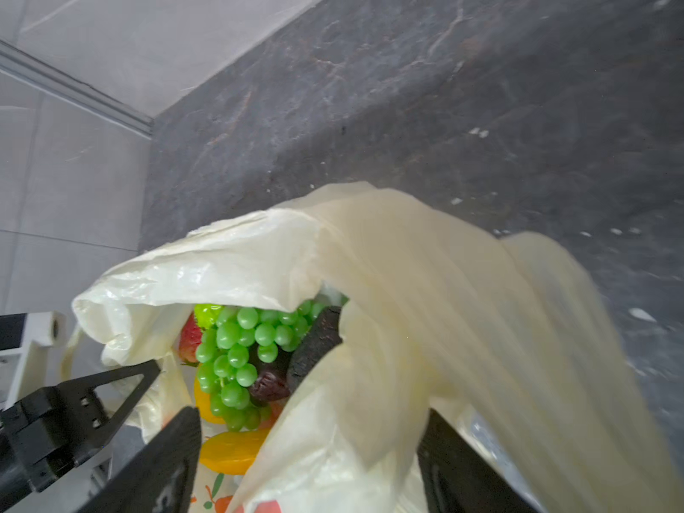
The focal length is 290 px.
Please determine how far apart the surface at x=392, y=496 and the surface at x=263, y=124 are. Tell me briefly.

The surface at x=392, y=496 and the surface at x=263, y=124 sit about 400 mm from each other.

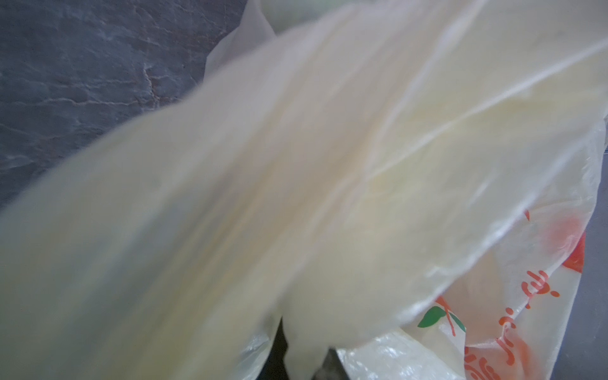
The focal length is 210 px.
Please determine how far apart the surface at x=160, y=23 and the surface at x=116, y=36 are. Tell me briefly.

The surface at x=160, y=23 and the surface at x=116, y=36 sit about 21 mm from each other.

